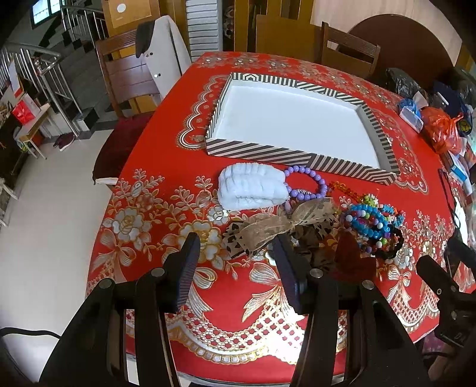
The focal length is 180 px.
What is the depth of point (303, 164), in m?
0.248
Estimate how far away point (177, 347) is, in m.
0.144
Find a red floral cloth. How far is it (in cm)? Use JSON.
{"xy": [237, 317], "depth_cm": 16.5}
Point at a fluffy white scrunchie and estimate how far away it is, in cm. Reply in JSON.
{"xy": [247, 186], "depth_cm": 19.6}
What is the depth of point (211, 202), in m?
0.230
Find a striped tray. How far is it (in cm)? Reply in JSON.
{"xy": [267, 118], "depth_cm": 30.8}
